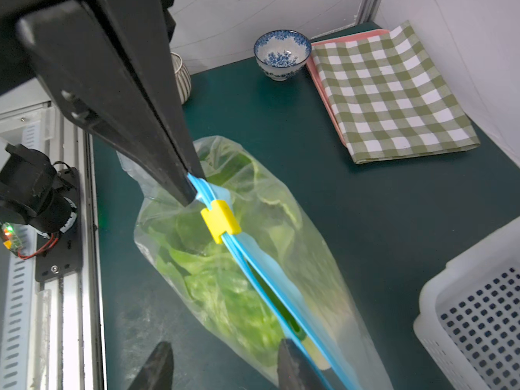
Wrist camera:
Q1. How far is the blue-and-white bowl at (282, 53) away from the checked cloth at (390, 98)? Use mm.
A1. about 248 mm

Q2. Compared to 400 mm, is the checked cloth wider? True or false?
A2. false

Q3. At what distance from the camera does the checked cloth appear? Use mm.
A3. about 542 mm

